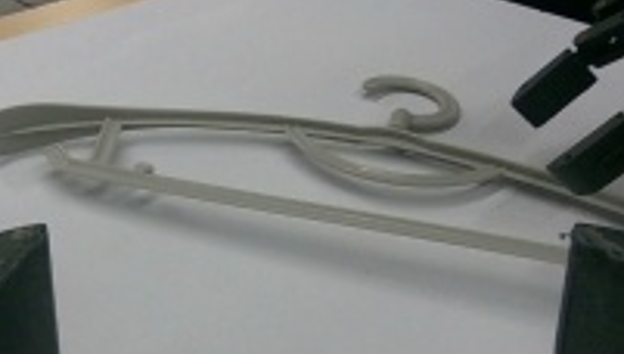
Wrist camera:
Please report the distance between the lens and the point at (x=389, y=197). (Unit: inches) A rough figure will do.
Its depth is about 14in.
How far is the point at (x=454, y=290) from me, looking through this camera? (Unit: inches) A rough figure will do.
12in from the camera.
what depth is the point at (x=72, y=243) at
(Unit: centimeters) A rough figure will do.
Around 31cm.
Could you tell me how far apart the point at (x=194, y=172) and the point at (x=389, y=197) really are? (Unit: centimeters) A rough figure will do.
It's about 11cm.
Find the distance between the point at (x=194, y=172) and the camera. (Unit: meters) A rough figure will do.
Its depth is about 0.37m.
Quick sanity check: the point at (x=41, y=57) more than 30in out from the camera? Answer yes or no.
no
